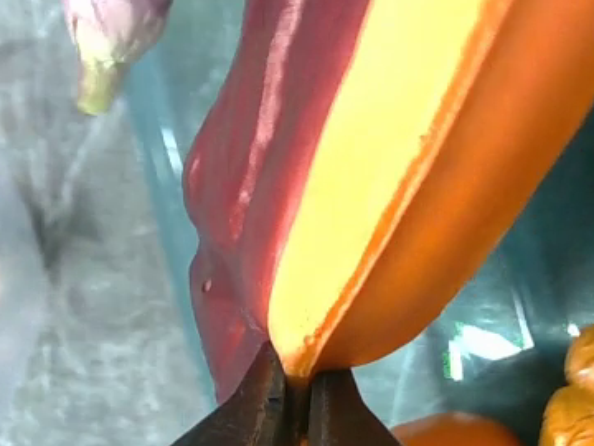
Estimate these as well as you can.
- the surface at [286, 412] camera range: 10.4 centimeters
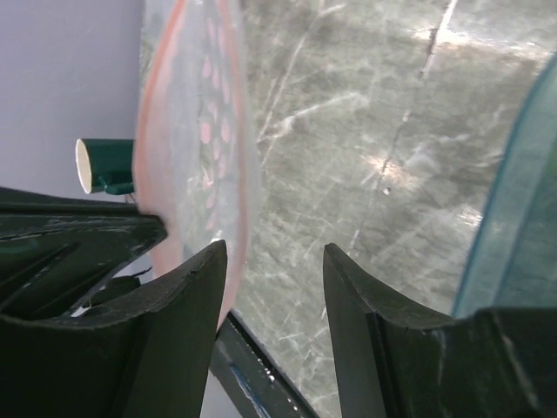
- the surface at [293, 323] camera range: 36.9 centimeters
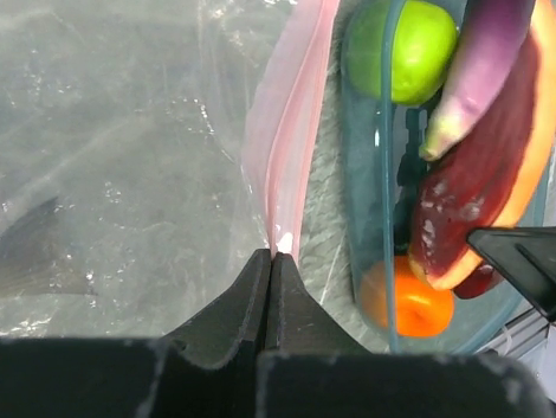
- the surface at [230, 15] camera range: 29.7 centimeters
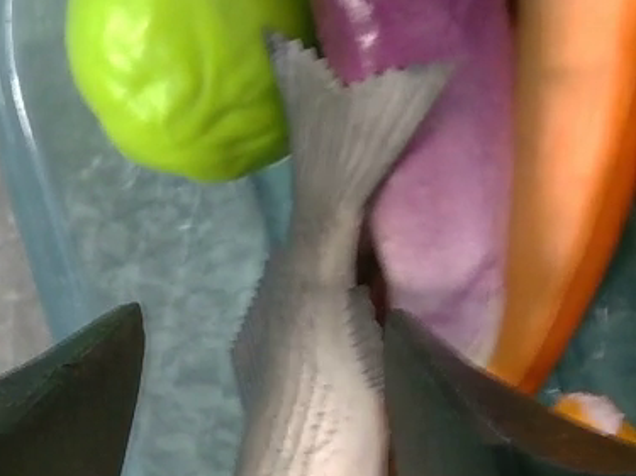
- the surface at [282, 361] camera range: 18.1 centimeters
